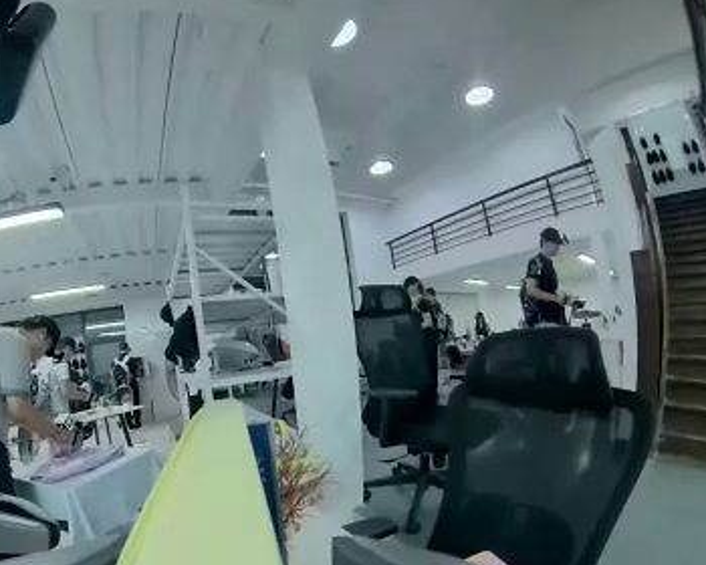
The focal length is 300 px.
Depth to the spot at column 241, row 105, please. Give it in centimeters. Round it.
203 cm
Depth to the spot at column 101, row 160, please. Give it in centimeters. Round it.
197 cm
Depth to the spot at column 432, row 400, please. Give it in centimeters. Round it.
169 cm
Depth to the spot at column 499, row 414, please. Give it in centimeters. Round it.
74 cm
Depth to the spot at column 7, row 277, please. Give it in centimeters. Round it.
265 cm
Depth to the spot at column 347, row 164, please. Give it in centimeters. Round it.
667 cm
